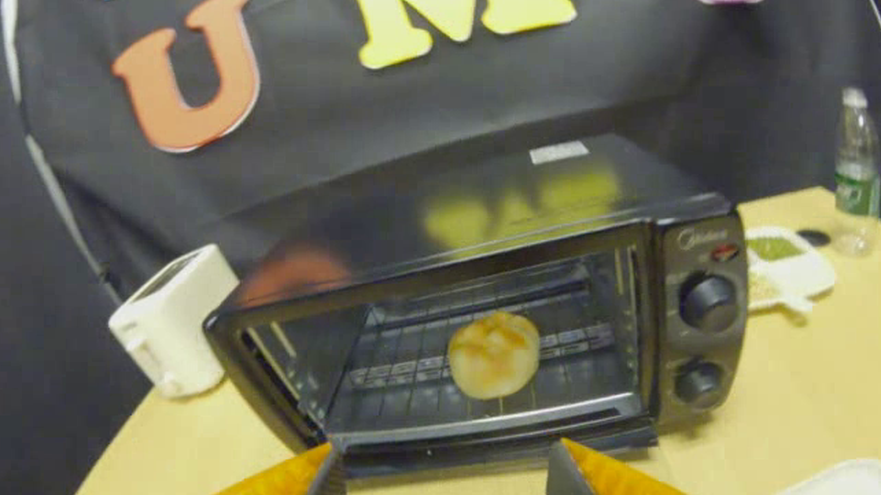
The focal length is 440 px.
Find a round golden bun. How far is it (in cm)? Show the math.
Location: (493, 354)
Edge pixels: (452, 373), (538, 340)
Apparent size = √((538 − 452)² + (373 − 340)²) = 92 px
True size ≈ 7.4 cm
Distance from the camera = focal length × true size ÷ apparent size = 440 × 7.4 ÷ 92 = 35.4 cm
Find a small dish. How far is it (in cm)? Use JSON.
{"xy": [782, 259], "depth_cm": 39.3}
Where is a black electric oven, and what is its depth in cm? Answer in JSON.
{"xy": [707, 252], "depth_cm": 20.8}
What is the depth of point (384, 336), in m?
0.446
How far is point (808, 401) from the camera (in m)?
0.251
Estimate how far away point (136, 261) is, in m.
0.698
